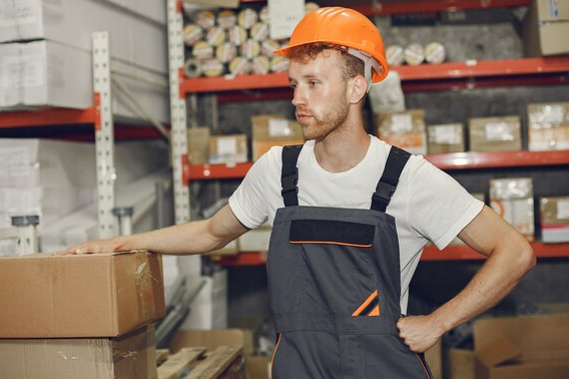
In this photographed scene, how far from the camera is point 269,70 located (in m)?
3.97

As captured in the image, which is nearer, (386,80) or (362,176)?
(362,176)

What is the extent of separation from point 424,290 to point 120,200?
213 centimetres

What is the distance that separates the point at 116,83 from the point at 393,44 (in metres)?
1.97

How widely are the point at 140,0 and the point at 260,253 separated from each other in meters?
1.73

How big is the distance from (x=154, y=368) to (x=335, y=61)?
3.87 feet

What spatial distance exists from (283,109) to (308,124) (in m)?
2.90

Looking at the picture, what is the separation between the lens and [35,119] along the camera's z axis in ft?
11.5

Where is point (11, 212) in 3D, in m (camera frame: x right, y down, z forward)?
(-1.43, 0.12, 3.48)

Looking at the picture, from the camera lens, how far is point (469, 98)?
15.0 ft

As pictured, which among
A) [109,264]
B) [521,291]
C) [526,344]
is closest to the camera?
[109,264]

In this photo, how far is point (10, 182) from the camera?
3.51 meters

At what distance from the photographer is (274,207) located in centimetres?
209

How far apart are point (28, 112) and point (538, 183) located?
3.26 m

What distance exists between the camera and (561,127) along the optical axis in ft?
12.2

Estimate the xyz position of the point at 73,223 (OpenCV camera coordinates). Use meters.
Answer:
(-1.13, 0.18, 3.56)

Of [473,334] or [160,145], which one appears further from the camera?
[160,145]

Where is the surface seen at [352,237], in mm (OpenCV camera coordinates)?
(187, 131, 1828)

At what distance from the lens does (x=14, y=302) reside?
1.93 metres

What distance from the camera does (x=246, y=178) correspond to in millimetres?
2178

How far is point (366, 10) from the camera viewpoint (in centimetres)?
441

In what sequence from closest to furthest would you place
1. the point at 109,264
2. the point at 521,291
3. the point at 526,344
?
the point at 109,264
the point at 526,344
the point at 521,291

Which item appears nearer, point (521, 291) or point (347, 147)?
point (347, 147)
